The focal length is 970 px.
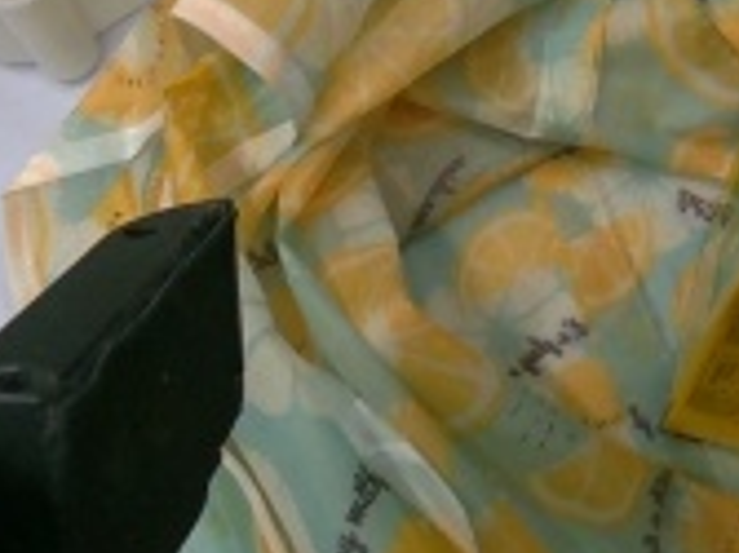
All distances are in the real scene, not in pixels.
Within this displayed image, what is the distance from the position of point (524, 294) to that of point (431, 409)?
5.5 centimetres

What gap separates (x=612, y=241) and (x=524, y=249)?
0.072 feet

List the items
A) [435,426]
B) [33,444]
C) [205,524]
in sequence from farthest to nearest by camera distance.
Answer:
[205,524] → [435,426] → [33,444]

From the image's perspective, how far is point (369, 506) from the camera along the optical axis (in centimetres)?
16.5

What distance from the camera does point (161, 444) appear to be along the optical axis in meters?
0.082

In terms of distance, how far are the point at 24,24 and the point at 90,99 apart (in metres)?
0.027

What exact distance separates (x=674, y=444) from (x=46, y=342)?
0.554ft

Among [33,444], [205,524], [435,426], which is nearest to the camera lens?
[33,444]

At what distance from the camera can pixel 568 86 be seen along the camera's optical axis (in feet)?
0.737

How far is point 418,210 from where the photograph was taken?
0.233 meters

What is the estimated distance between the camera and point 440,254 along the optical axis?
235mm

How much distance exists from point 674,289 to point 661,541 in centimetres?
6.1

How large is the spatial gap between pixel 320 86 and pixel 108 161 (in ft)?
0.214

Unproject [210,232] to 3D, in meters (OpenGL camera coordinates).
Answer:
(-0.014, 0.004, -0.093)

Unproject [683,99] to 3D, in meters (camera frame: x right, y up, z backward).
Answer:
(0.078, 0.044, -0.228)

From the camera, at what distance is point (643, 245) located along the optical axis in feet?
0.756

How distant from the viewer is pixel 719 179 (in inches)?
9.18

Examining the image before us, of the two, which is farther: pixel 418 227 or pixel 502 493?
pixel 418 227

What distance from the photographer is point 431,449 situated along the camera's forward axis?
17.7 centimetres

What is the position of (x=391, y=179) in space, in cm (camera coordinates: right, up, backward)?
(0.6, 2.4, -23.4)

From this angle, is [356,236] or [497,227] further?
[497,227]

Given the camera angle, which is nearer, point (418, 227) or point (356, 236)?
point (356, 236)

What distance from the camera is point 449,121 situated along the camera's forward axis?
23.7 cm
